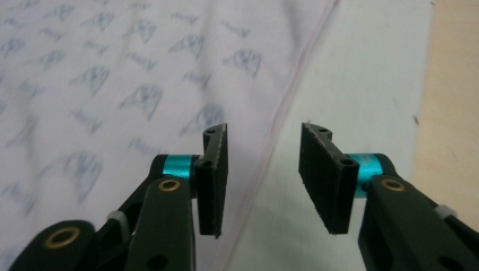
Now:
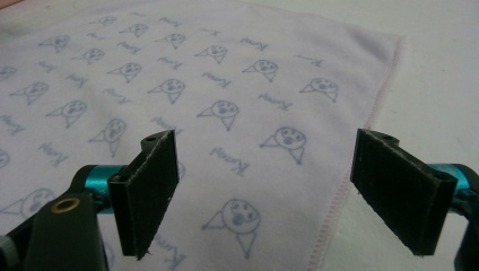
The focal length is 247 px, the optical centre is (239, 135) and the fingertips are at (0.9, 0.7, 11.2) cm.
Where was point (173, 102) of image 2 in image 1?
[95, 91]
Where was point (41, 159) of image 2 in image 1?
out of view
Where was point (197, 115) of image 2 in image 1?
[118, 104]
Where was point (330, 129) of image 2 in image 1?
[251, 104]
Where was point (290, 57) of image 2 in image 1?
[218, 29]
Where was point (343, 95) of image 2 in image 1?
[267, 66]
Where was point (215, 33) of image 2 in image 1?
[144, 7]
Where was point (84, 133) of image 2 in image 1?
[2, 136]
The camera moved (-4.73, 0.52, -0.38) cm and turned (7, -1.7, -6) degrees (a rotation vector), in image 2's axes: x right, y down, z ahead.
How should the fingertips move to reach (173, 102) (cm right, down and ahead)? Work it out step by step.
Same point in image 1: (95, 91)
Lens distortion: small
With the camera's turn undone = (95, 91) rotated by (-7, 1.7, 6) degrees = (111, 108)
Parallax in x = 111 − 173 = -62 px
Pixels from centre = 111 − 239 = -128 px
Depth = (focal length × move right − pixels from centre × move ahead) ÷ parallax = (247 × (-4.73) − (-128) × (-0.38)) ÷ (-62) = (-1168.31 − 48.64) ÷ (-62) = -1216.95 ÷ (-62) = 19.6 cm
Right of the camera = (x − centre x) × depth ÷ focal length = (173 − 239) × 19.6 ÷ 247 = -5.2 cm
Down from the camera = (y − centre y) × depth ÷ focal length = (102 − 135) × 19.6 ÷ 247 = -2.6 cm
From the fingertips = (right, down, depth) − fingertips = (-5.2, -2.6, 19.6) − (0.9, 0.7, 11.2) = (-6.1, -3.3, 8.4) cm
Between the fingers? no
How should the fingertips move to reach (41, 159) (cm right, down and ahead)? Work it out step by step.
Same point in image 1: out of view, so can't triangulate
Depth ≈ 16.5 cm
Right of the camera ≈ -13.4 cm
Down from the camera ≈ 1.7 cm
From the fingertips = (right, down, depth) − fingertips = (-13.4, 1.7, 16.5) − (0.9, 0.7, 11.2) = (-14.3, 1.0, 5.3) cm
Between the fingers? no
